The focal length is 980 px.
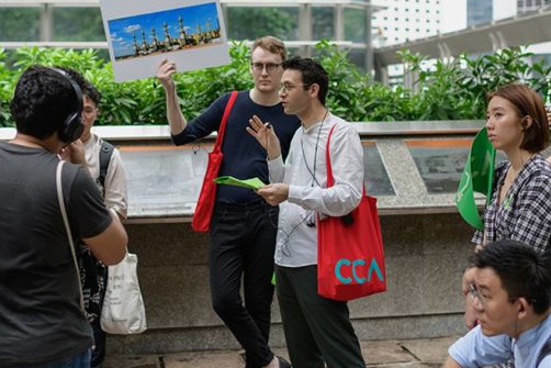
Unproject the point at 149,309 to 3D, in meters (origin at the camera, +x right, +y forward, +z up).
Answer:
(-0.94, 7.30, -0.93)

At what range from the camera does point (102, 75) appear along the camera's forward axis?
864 cm

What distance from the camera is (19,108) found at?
3.33 m

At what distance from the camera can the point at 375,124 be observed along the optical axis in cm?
800

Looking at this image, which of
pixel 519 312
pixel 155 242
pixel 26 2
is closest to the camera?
pixel 519 312

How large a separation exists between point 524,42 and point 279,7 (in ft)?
17.2

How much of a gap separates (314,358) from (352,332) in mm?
321

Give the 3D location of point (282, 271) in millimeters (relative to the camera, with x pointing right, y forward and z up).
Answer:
(37, 5139, -460)

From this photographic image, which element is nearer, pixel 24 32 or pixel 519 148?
pixel 519 148

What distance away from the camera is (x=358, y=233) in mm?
4911

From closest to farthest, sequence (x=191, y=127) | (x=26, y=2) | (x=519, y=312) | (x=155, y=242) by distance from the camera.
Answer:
(x=519, y=312) → (x=191, y=127) → (x=155, y=242) → (x=26, y=2)

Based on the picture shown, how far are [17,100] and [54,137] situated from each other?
0.18 metres

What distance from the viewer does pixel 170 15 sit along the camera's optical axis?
5.98m

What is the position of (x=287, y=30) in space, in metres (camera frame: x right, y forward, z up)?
(0.22, 18.51, 2.92)

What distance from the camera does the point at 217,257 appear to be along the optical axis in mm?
5877

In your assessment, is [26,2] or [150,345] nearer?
[150,345]

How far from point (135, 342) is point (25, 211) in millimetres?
4212

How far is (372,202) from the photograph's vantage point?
198 inches

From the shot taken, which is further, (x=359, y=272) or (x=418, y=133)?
(x=418, y=133)

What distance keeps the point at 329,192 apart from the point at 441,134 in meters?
3.54

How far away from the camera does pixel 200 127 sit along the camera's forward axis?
614 centimetres

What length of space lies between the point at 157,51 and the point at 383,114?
3.40 metres

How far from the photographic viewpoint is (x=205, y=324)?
290 inches
